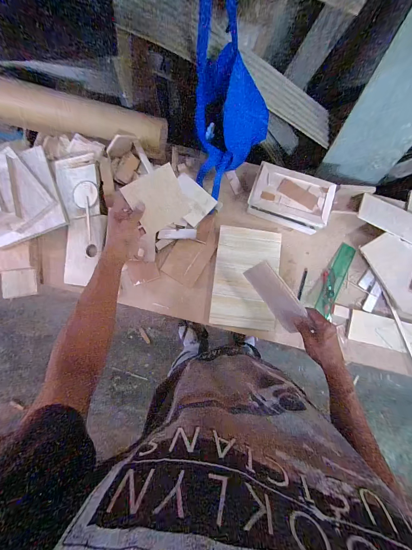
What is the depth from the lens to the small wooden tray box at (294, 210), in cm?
64.8
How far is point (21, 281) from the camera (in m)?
0.601
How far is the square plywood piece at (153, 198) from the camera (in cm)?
50.5
